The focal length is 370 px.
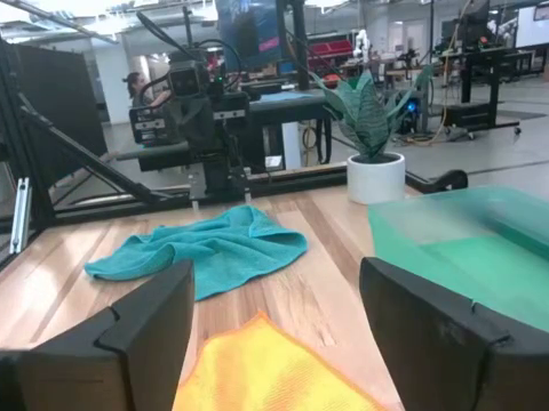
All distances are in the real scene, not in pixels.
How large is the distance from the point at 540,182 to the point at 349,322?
3431 millimetres

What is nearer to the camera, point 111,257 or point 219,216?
point 111,257

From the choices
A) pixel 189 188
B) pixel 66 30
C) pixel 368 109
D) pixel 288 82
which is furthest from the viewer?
pixel 66 30

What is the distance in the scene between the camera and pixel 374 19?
14.279ft

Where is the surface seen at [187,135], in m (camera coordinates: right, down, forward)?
(-0.137, -0.110, 0.571)

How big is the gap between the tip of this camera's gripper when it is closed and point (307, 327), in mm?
277

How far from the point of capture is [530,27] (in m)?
4.915

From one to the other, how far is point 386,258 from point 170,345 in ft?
1.383

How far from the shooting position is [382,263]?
102 mm

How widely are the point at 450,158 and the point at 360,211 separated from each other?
3698 mm

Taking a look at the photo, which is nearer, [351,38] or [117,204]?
[117,204]

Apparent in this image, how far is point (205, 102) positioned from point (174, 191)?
306 mm

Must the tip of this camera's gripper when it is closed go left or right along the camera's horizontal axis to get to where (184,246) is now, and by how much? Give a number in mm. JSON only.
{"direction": "left", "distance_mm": 122}

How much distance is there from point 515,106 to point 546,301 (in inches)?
239.69

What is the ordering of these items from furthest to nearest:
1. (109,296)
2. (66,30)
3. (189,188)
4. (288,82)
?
(66,30)
(288,82)
(189,188)
(109,296)

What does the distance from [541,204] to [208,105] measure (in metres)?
0.456

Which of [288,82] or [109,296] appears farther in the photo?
[288,82]

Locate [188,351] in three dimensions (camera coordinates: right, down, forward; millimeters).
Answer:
(-81, 137, 342)

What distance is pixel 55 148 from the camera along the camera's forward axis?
2.419 feet

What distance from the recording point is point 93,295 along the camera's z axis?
1.482ft

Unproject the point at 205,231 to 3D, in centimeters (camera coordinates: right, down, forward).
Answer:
(-11.0, 4.1, 58.3)

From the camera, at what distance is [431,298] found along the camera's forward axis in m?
0.079

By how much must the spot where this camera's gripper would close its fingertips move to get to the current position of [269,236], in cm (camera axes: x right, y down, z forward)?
(-0.9, 2.7, 44.2)

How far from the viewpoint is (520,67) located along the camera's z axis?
227.35 inches

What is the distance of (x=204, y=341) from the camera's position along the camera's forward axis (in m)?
0.354

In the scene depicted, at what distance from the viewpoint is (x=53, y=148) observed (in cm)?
73.9

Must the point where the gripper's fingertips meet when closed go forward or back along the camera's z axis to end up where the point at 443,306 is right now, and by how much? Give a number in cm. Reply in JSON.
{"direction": "back", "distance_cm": 3.4}
